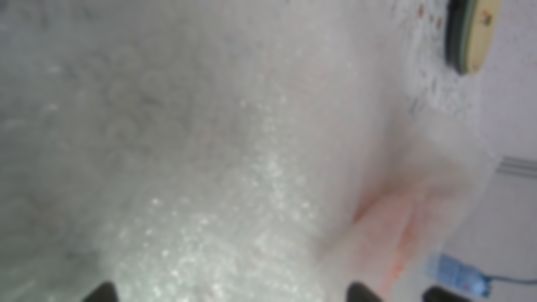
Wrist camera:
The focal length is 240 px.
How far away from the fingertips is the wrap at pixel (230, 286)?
From the fingertips, the distance to the wrap at pixel (230, 286) comes to 5.9 cm.
